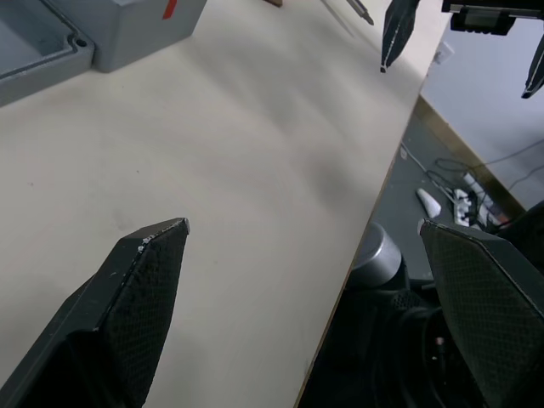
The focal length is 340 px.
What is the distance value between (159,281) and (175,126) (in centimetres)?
12.9

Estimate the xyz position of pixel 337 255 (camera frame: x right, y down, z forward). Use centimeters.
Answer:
(4.1, 3.3, 21.0)

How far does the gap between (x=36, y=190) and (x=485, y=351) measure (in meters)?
0.161

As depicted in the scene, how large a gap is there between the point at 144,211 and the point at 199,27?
15.3 centimetres

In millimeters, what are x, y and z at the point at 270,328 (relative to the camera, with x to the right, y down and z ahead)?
(0, 62, 164)

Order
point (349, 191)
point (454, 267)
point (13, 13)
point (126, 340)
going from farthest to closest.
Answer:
1. point (349, 191)
2. point (13, 13)
3. point (454, 267)
4. point (126, 340)

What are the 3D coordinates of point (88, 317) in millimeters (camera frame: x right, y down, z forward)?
(-31, 20, 57)

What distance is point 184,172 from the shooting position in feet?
0.579

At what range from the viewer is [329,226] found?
0.710ft

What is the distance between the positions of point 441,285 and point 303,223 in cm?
11.8

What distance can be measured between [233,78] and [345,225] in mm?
127

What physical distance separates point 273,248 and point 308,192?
0.172 feet

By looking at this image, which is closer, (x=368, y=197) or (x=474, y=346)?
(x=474, y=346)

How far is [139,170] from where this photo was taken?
6.46 inches

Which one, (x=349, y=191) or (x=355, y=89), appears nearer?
(x=349, y=191)

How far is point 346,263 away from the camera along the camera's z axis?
211mm

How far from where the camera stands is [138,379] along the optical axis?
67 millimetres

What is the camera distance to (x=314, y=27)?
13.19 inches

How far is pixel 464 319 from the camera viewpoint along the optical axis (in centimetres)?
7.8

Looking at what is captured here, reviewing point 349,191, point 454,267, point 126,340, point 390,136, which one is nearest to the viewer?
point 126,340

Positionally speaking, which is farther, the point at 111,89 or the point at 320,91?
the point at 320,91

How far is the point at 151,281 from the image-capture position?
0.074 m

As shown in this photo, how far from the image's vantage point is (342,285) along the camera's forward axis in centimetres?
20.1
